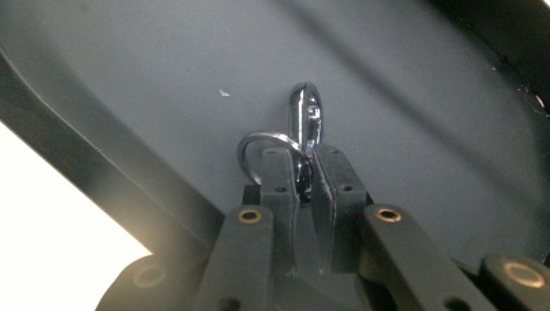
the black oval tray at pixel (140,70) depth from viewpoint - 5.1 inches.
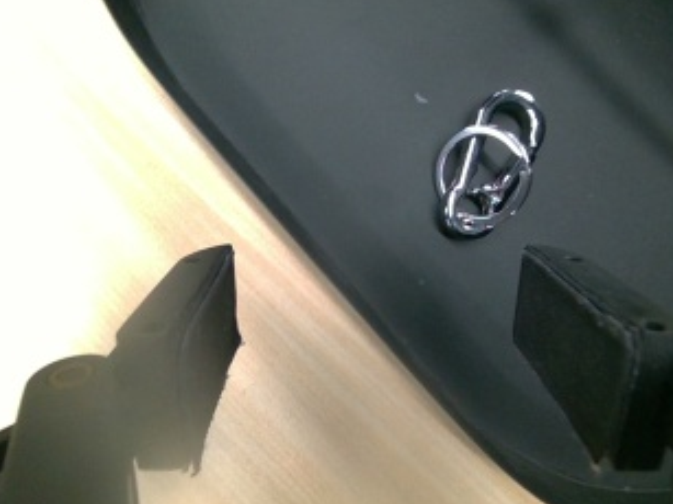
point (514,253) depth from viewpoint - 6.2 inches.
